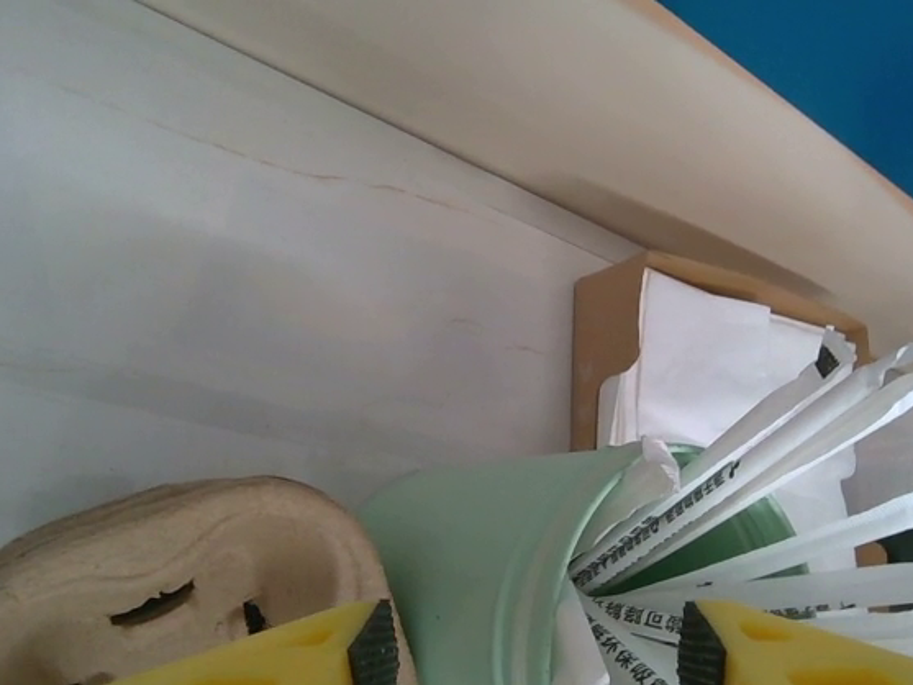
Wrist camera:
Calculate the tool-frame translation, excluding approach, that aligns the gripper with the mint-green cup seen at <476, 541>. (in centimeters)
1.6 centimeters left, then 4.6 centimeters down

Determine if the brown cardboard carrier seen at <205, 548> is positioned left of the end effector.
yes

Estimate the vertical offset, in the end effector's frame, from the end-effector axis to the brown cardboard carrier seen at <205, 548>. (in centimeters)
3.3 centimeters down

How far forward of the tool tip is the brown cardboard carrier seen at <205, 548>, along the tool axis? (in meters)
0.058 meters

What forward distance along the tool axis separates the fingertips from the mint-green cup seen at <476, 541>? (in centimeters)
7.8 centimeters

